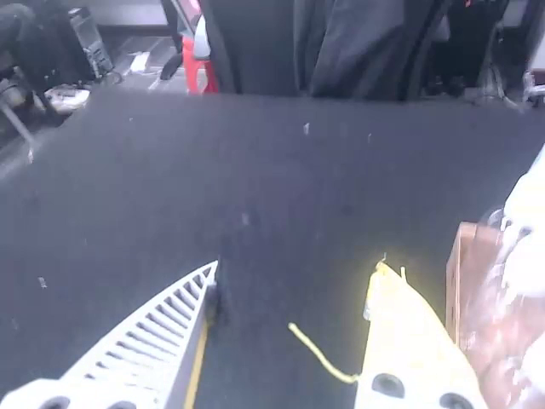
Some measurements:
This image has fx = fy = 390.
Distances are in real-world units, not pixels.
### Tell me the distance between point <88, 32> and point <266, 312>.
roughly 221.8 centimeters

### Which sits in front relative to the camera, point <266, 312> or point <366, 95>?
point <266, 312>

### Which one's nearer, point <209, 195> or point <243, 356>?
point <243, 356>

